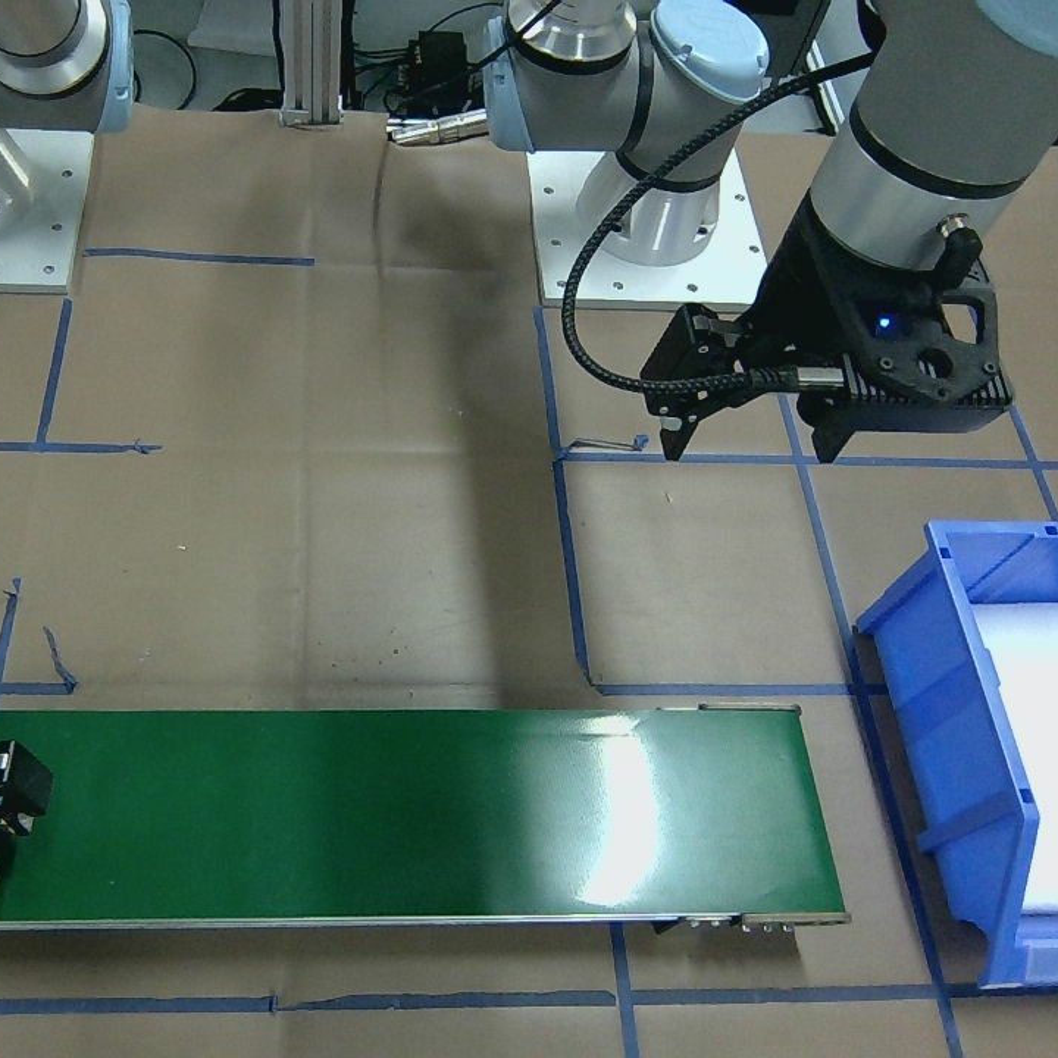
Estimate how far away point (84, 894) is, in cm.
69.8
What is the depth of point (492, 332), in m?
1.052
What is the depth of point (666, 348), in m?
0.531
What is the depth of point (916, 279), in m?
0.430
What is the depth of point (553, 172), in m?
1.161
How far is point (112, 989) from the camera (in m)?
0.736
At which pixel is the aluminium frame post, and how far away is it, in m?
(313, 30), 1.089 m
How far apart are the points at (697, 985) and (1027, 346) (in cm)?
77.9
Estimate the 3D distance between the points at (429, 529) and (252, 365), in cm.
25.1
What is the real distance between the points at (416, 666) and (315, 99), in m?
0.676
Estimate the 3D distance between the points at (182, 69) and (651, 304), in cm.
161.6
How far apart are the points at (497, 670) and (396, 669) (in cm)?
8.6
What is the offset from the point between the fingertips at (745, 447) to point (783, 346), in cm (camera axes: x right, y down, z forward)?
-1.3, -4.2, -9.1
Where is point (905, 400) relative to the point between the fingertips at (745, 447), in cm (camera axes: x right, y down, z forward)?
0.3, -0.4, -17.8
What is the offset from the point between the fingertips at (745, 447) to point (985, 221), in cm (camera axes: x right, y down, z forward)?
3.1, -7.5, -18.5
